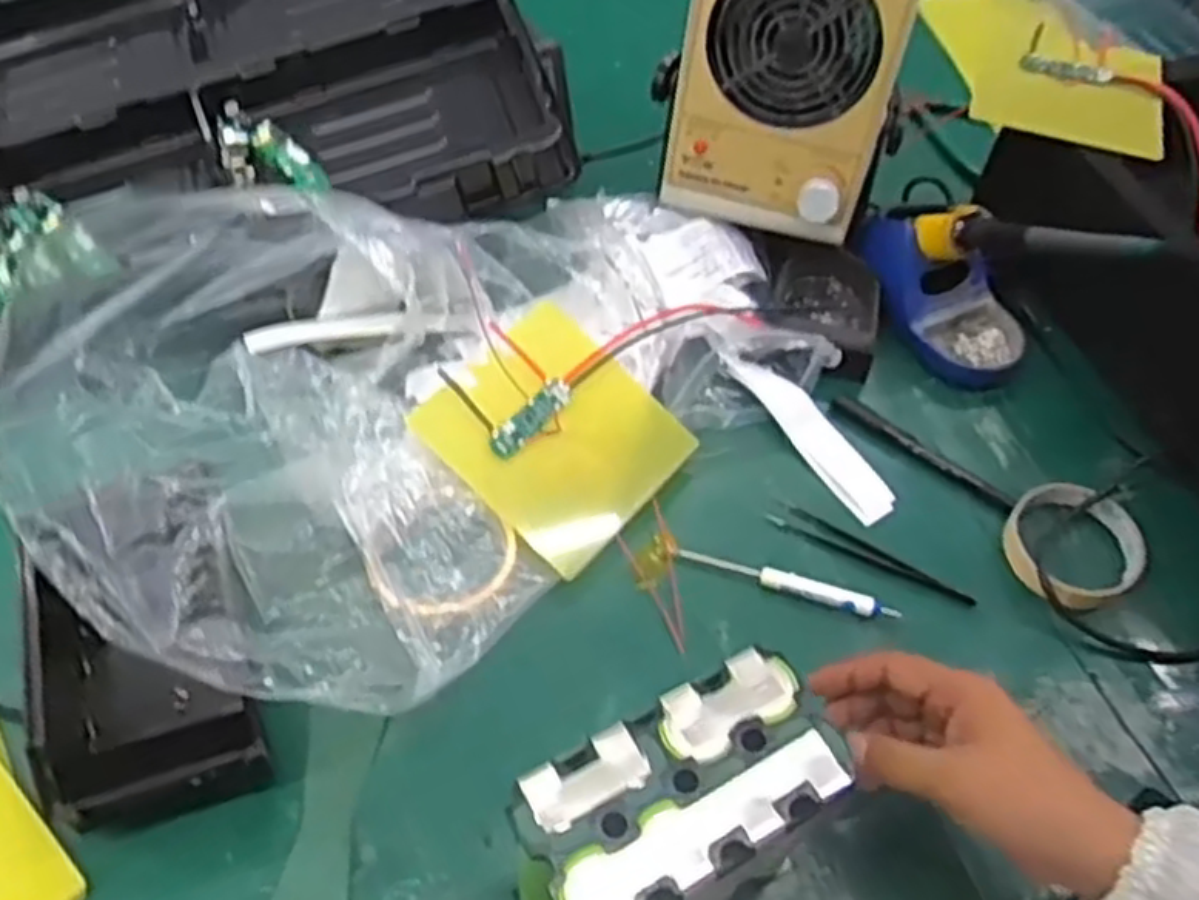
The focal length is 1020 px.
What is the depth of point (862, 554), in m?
0.646
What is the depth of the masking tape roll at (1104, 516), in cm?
65.2
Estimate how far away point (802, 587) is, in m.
0.626
